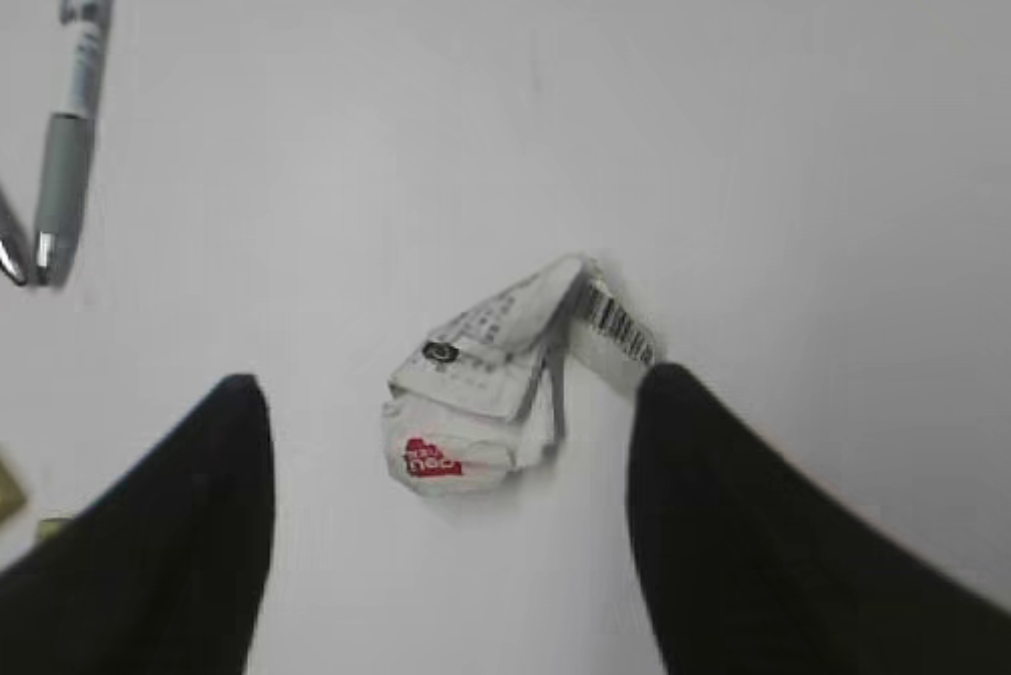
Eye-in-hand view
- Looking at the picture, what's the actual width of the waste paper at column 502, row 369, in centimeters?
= 4.7
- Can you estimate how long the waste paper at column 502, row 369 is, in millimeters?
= 77
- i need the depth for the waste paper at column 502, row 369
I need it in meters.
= 0.266
